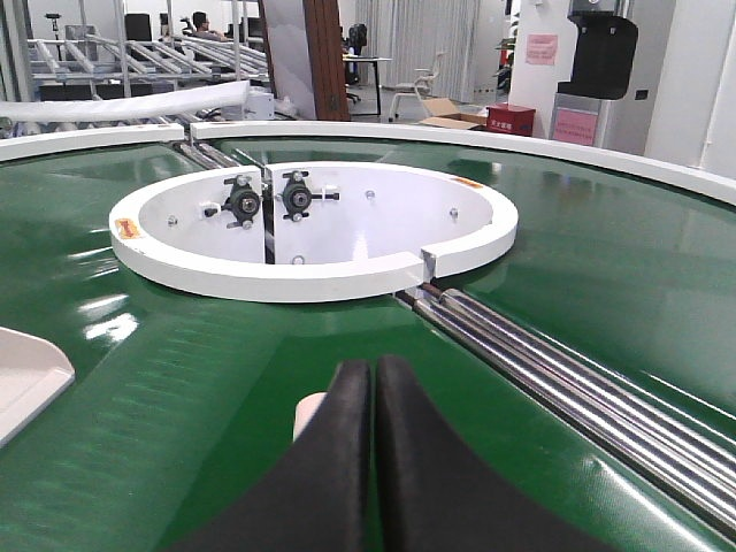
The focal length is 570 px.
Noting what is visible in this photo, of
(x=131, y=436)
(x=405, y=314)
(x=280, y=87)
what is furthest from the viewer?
(x=280, y=87)

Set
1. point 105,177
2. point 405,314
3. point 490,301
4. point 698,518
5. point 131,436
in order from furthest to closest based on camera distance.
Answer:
point 105,177 → point 490,301 → point 405,314 → point 131,436 → point 698,518

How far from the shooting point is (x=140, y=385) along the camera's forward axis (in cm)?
51.8

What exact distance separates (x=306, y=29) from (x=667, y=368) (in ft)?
5.905

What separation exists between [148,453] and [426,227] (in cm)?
79.3

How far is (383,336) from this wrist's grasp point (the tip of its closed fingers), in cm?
49.7

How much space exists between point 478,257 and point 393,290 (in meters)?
0.148

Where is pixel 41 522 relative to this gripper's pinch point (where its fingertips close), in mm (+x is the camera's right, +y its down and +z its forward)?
(-214, 145, 256)

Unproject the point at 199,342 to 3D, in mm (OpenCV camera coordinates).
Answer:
(-173, 88, 591)

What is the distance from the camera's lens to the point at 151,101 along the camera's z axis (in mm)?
1978

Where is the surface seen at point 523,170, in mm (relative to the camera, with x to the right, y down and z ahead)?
(382, -211, 1390)

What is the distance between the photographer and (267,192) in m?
1.150

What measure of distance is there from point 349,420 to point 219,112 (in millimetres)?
2124

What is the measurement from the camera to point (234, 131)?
1.631 meters

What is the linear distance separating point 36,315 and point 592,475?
0.578 metres

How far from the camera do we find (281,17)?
87.31 inches

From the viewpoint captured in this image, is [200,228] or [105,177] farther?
[105,177]

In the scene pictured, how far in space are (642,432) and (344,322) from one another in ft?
1.012

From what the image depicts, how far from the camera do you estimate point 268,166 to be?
1.156 metres

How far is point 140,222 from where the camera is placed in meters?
0.824

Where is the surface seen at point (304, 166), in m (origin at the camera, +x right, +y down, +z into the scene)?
(-0.131, -0.190, 1.186)

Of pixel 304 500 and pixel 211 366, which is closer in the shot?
pixel 304 500

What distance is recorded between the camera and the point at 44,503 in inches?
15.42

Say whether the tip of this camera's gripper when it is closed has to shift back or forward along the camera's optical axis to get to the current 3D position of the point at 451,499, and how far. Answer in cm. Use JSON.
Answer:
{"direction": "back", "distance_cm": 5.3}

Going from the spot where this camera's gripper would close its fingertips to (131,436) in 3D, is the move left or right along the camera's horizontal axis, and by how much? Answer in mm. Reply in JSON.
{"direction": "left", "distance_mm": 187}

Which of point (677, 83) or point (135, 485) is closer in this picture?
point (135, 485)

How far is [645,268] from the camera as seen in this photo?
820mm
